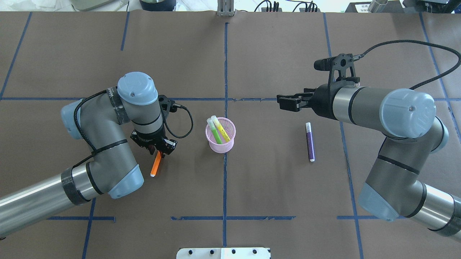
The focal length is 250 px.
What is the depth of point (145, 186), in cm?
78.8
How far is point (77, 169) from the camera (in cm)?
51.5
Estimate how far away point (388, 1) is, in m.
1.085
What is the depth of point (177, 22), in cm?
102.2
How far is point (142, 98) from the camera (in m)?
0.529
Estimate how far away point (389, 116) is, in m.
0.402
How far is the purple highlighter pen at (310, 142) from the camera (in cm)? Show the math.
Physical size ≈ 13.5 cm
Endpoints: (308, 122), (312, 162)
Size in pixels = √((312 − 308)² + (162 − 122)²) = 40 px
Depth = focal length × physical size / size in pixels = 250 × 13.5 / 40 = 84.4 cm
